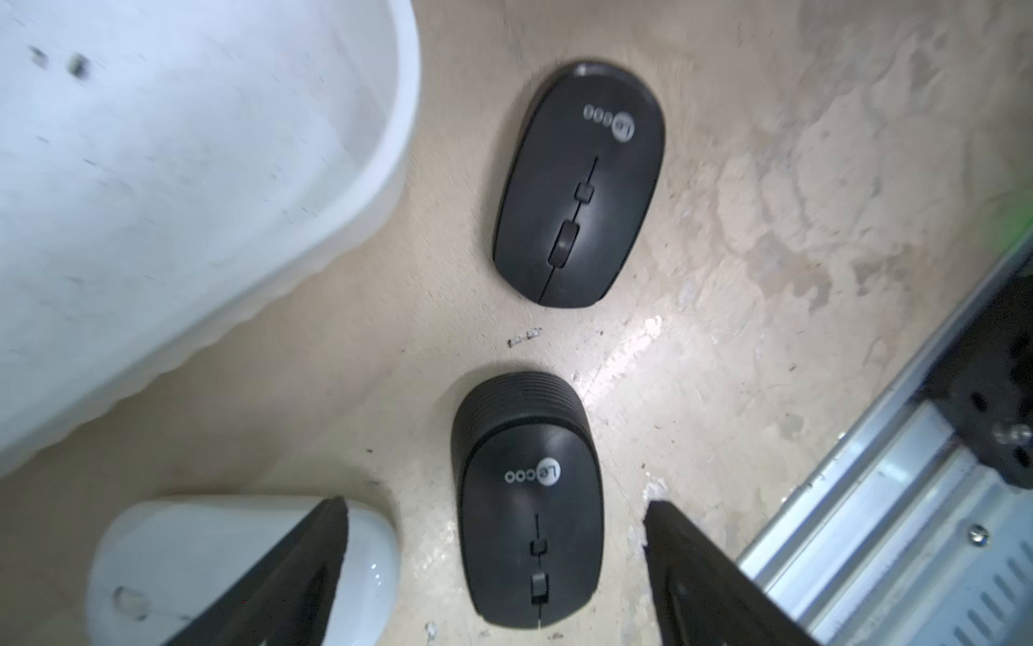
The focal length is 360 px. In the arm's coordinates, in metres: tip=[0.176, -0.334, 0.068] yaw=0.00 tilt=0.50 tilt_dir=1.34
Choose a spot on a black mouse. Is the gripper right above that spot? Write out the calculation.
Black mouse: at (589, 153)
Going straight down, the gripper lands at: (491, 472)
Gap right in the picture ≈ 0.035 m
Gap up in the picture ≈ 0.103 m
Picture right, in the arm's axes = (cos(yaw), sin(yaw)) = (cos(0.00), sin(0.00)) = (1.000, 0.000)
Picture up, in the arm's axes = (-sin(yaw), cos(yaw)) = (0.000, 1.000)
Move = gap right · picture right + gap up · picture up = 0.035 · (1.000, 0.000) + 0.103 · (0.000, 1.000) = (0.035, 0.103) m
New position = tip + move = (0.176, -0.334) + (0.035, 0.103) = (0.211, -0.231) m
Length of the move = √(0.035² + 0.103²) = 0.109 m
Lined up (within 0.02 m)? 0.109 ≥ 0.02, so no
